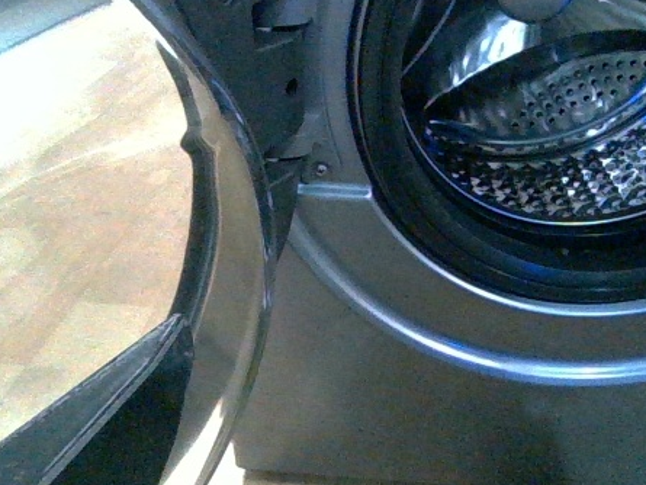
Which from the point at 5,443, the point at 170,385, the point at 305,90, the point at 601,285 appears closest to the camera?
the point at 5,443

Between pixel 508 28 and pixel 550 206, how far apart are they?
322 mm

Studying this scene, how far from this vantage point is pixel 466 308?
476mm

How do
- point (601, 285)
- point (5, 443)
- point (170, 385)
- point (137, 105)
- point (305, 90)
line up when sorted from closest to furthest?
point (5, 443) → point (170, 385) → point (137, 105) → point (305, 90) → point (601, 285)

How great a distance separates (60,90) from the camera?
20.1cm

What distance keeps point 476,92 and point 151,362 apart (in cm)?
79.4

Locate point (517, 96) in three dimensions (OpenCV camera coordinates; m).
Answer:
(0.276, -0.207, 0.798)

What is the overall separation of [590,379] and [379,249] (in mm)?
226

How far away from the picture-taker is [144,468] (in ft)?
0.28

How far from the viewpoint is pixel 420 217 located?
439 millimetres

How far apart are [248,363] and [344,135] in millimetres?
196

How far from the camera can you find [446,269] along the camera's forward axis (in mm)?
461

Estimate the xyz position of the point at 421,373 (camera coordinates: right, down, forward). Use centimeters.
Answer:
(9.0, 11.9, 52.1)

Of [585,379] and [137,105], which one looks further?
[585,379]

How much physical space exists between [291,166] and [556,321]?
0.858ft

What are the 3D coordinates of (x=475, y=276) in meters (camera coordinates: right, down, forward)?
(0.124, 0.028, 0.464)

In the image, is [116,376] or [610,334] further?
[610,334]

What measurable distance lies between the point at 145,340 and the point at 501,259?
40.8 cm

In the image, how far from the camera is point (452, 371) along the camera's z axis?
0.52 meters

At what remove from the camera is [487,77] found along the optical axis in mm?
795

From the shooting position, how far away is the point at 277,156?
0.37 meters

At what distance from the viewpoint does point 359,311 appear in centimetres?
48.2
